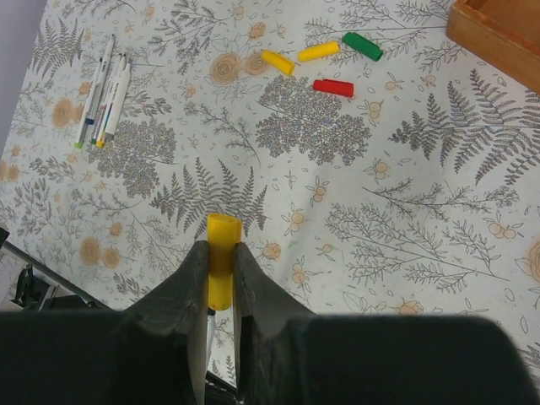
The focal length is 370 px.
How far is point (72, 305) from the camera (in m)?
0.194
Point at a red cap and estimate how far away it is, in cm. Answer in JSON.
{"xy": [331, 86], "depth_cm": 36.8}
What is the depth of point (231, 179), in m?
0.419
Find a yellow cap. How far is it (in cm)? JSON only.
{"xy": [273, 58], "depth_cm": 39.9}
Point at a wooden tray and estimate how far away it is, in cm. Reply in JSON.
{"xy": [539, 56], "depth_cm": 26.2}
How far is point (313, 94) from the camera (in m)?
0.384
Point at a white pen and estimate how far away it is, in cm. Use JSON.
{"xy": [116, 105], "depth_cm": 49.8}
